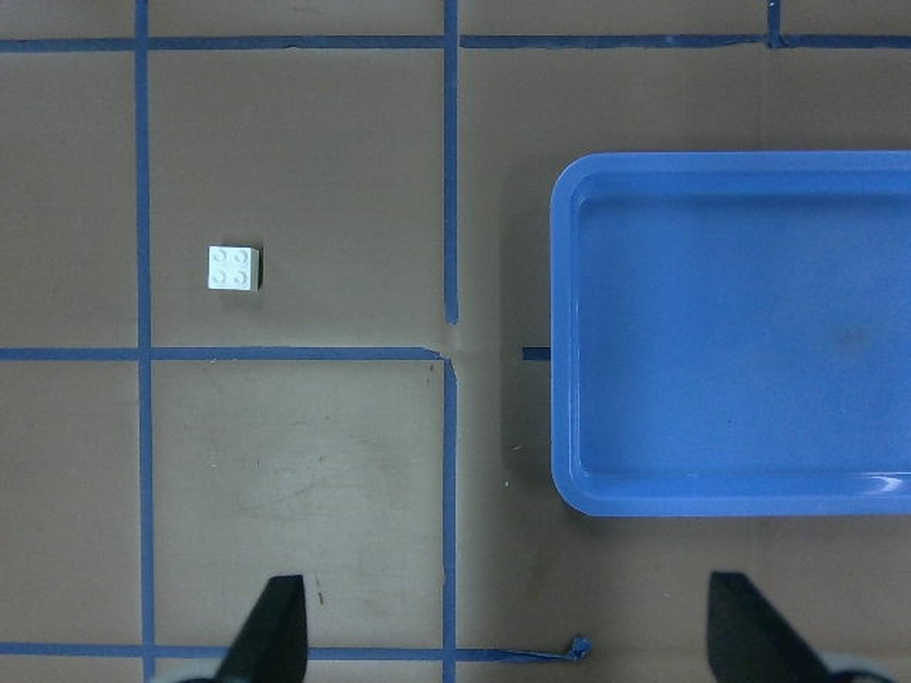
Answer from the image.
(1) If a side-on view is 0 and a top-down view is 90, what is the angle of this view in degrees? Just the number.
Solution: 88
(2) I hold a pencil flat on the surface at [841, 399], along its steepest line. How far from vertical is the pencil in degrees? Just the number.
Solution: 90
